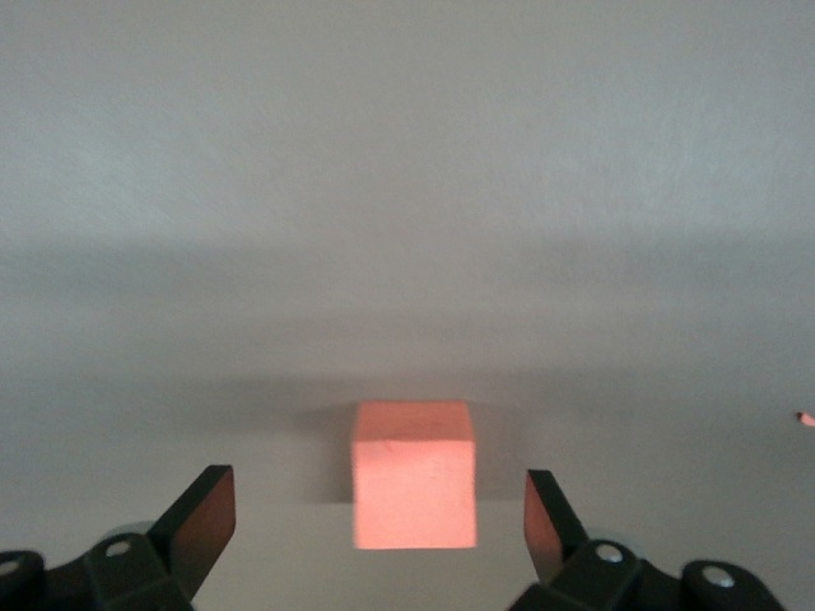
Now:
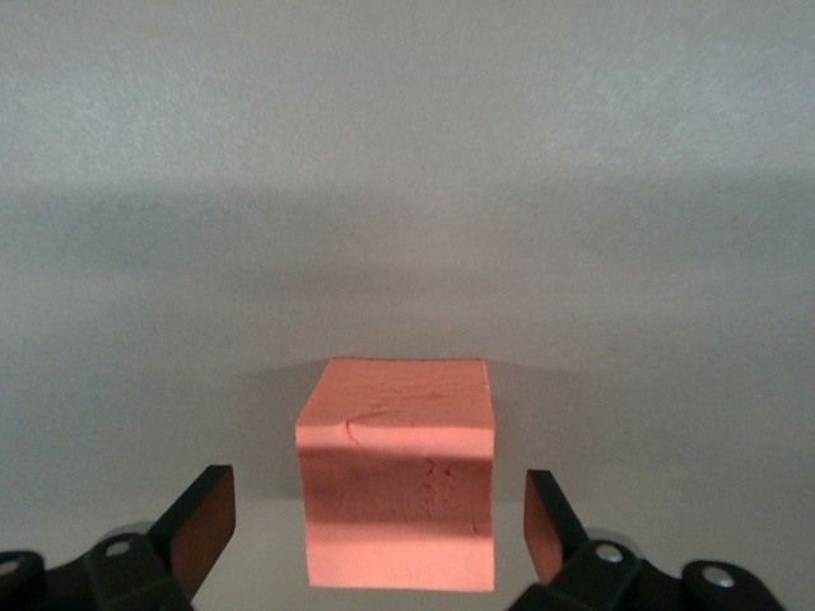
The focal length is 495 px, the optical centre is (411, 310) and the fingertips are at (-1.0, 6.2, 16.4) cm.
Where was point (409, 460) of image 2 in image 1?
[423, 461]
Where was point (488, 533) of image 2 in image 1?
[472, 508]
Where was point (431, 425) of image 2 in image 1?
[436, 440]
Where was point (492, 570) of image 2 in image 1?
[474, 533]
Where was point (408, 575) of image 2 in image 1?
[420, 539]
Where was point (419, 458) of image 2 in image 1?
[429, 460]
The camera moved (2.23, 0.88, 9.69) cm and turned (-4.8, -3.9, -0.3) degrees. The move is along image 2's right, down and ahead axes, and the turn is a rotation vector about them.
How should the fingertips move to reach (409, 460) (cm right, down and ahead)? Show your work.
Same point in image 1: (423, 461)
Lens distortion: small
With the camera's turn undone = (423, 461) rotated by (4.8, 3.9, 0.3) degrees = (456, 417)
Shift in x = 456 - 409 = 47 px
Pixels from centre = 456 - 411 = 45 px
Depth = (focal length * move right - pixels from centre * move ahead) / shift = (495 * 2.23 - 45 * 9.69) / 47 = (1103.85 - 436.05) / 47 = 667.8 / 47 = 14.2 cm
Right of the camera = (x - centre x) * depth / focal length = (409 - 411) * 14.2 / 495 = -0.1 cm
Down from the camera = (y - centre y) * depth / focal length = (460 - 310) * 14.2 / 495 = 4.3 cm
From the fingertips = (right, down, depth) - fingertips = (-0.1, 4.3, 14.2) - (-1.0, 6.2, 16.4) = (0.9, -1.9, -2.2) cm
Between the fingers? no
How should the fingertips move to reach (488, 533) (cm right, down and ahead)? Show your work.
Same point in image 1: (472, 508)
Lens distortion: small
With the camera's turn undone = (472, 508) rotated by (4.8, 3.9, 0.3) degrees = (503, 464)
Shift in y = 464 - 533 = -69 px
Pixels from centre = 464 - 310 = 154 px
Depth = (focal length * move down - pixels from centre * move ahead) / shift = (495 * 0.88 - 154 * 9.69) / (-69) = (435.6 - 1492.26) / (-69) = -1056.66 / (-69) = 15.3 cm
Right of the camera = (x - centre x) * depth / focal length = (488 - 411) * 15.3 / 495 = 2.4 cm
Down from the camera = (y - centre y) * depth / focal length = (533 - 310) * 15.3 / 495 = 6.9 cm
From the fingertips = (right, down, depth) - fingertips = (2.4, 6.9, 15.3) - (-1.0, 6.2, 16.4) = (3.4, 0.7, -1.1) cm
Between the fingers? maybe
